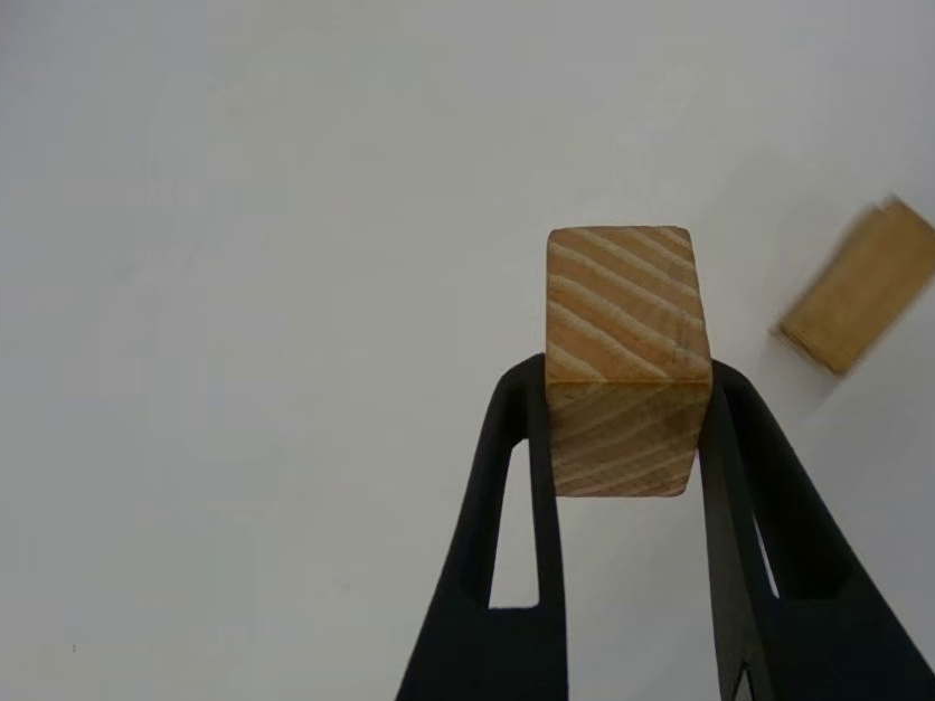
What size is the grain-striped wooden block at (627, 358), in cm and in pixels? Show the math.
True size: about 4.9 cm
Endpoints: (627, 227), (627, 495)
Size in pixels = 495 - 227 = 268 px
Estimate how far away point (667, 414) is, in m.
0.118
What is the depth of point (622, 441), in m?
0.123
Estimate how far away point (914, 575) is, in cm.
30.2
